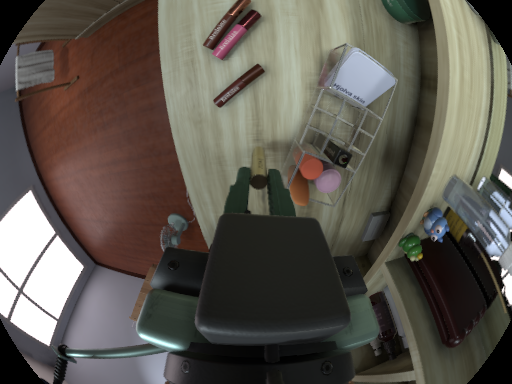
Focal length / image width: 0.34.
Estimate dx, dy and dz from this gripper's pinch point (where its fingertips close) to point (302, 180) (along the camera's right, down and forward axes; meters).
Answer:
(0.064, 0.000, 0.073)

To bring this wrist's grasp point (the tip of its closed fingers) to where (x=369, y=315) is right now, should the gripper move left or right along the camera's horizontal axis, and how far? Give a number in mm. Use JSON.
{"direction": "right", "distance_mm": 36}

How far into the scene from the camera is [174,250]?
0.199 ft

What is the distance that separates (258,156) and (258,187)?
0.04 meters

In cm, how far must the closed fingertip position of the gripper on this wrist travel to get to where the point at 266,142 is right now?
10.2

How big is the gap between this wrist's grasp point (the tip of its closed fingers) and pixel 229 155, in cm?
11.2

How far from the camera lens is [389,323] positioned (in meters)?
0.18

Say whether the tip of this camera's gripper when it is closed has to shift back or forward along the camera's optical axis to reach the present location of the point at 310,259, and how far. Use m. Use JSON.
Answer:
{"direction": "back", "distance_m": 0.131}

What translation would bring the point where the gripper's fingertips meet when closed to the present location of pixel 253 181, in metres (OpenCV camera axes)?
(-0.005, 0.006, -0.010)

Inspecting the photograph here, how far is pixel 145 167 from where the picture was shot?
1.09 metres

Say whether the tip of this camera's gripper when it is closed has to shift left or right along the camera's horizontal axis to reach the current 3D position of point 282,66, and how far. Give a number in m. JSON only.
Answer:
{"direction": "right", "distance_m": 0.033}

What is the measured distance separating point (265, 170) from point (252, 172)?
1.4cm

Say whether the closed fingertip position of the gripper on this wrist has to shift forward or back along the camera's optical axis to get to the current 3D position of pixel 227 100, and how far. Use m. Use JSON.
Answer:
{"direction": "forward", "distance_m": 0.037}

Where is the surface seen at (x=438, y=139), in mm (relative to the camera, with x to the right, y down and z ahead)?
(168, -48, 88)

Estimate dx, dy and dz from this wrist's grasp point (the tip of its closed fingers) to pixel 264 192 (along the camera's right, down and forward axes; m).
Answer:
(0.012, 0.017, 0.132)

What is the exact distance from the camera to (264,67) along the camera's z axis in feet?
0.62

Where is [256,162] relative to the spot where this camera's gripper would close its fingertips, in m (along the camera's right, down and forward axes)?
(-0.002, -0.014, 0.008)

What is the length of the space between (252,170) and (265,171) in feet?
0.04

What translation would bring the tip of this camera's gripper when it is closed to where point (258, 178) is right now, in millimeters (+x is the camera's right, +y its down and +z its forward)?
(-1, 4, -12)

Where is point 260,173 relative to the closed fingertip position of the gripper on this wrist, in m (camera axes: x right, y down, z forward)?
(0.001, -0.001, -0.013)
